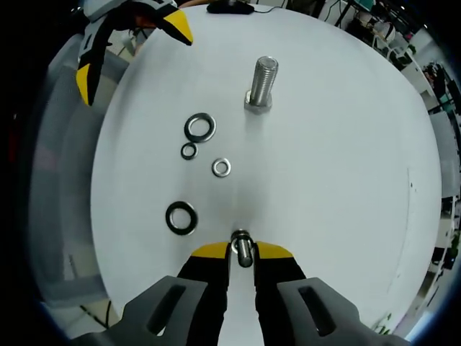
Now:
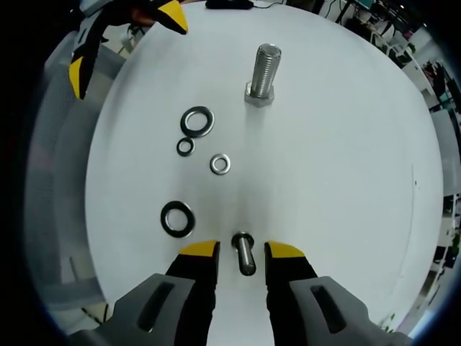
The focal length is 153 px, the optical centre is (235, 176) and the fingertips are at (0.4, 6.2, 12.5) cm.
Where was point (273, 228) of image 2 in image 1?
[270, 228]
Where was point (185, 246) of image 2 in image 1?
[197, 247]
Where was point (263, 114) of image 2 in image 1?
[261, 121]
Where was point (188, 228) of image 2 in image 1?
[191, 227]
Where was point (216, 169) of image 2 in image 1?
[218, 172]
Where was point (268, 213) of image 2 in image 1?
[265, 213]
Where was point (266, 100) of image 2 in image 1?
[265, 108]
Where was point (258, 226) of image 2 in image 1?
[256, 226]
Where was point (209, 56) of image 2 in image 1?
[210, 63]
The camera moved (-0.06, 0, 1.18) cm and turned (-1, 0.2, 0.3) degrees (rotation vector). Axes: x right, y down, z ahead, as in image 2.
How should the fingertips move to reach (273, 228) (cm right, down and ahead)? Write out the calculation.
In image 1: (270, 228)
Lens distortion: small
With the camera's turn undone = (270, 228) rotated by (1, -0.2, -0.3) degrees = (270, 225)
Disparity in x = 270 − 273 = -3 px, too small to triangulate
Estimated depth ≈ 13.5 cm
Right of the camera ≈ 3.5 cm
Down from the camera ≈ 4.9 cm
From the fingertips = (right, down, depth) − fingertips = (3.5, 4.9, 13.5) − (0.4, 6.2, 12.5) = (3.1, -1.3, 1.0) cm
Would the fingertips close on that exact spot? maybe
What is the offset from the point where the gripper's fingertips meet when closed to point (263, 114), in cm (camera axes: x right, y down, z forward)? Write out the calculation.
In image 1: (261, 121)
Lens distortion: small
With the camera's turn undone = (261, 121) rotated by (1, -0.2, -0.3) degrees = (260, 118)
Disparity in y = 118 − 114 = 4 px, too small to triangulate
Estimated depth ≈ 14.8 cm
Right of the camera ≈ 2.8 cm
Down from the camera ≈ -6.4 cm
From the fingertips = (right, down, depth) − fingertips = (2.8, -6.4, 14.8) − (0.4, 6.2, 12.5) = (2.4, -12.6, 2.3) cm
Would the fingertips close on that exact spot? no
